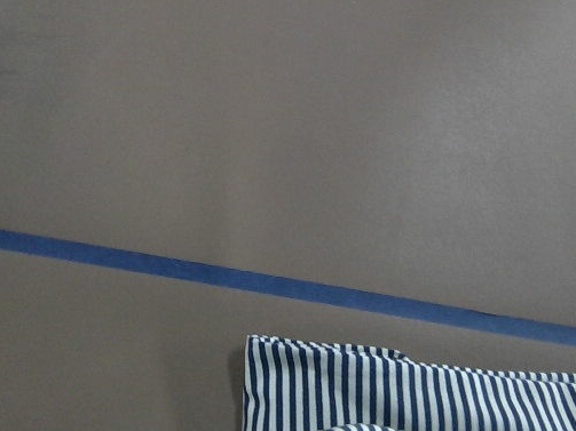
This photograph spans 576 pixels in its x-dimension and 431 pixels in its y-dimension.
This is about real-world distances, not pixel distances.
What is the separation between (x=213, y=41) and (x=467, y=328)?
215 millimetres

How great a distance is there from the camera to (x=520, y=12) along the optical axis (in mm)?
342

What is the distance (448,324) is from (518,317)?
3.8cm

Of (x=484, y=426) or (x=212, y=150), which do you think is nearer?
(x=484, y=426)

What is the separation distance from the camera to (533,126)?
1.045 ft

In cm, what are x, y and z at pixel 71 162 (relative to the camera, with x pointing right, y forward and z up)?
(-11.6, 28.3, 2.8)

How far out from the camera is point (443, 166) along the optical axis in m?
0.305

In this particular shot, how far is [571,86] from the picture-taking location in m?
0.330

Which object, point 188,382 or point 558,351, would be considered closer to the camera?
point 188,382

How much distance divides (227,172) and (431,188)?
114 millimetres

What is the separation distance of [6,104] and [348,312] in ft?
0.714

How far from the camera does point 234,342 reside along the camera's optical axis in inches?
10.42

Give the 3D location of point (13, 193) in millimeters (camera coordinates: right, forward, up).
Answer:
(-144, 275, 11)

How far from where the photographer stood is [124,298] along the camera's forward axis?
26.5 cm

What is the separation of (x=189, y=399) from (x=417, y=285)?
0.423 ft

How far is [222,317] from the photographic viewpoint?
26.8cm

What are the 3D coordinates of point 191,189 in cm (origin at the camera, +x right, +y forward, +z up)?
(-5.2, 28.6, 1.4)

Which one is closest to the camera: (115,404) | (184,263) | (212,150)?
(115,404)

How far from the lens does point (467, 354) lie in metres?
0.275

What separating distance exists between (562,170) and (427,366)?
0.144m

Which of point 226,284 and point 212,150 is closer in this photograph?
point 226,284

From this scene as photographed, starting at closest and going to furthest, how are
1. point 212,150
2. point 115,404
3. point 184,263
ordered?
point 115,404 → point 184,263 → point 212,150

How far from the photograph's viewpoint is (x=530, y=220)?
0.986 ft
